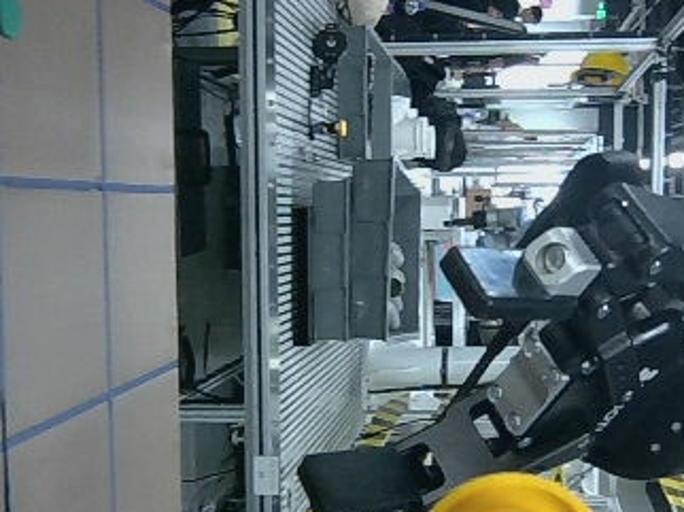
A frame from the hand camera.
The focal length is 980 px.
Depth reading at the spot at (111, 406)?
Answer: 1.23 m
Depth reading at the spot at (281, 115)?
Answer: 2.01 m
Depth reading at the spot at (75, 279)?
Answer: 1.12 m
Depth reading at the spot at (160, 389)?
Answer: 1.40 m
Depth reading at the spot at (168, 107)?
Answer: 1.43 m
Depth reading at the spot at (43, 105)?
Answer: 1.05 m
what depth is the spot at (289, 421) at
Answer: 2.04 m
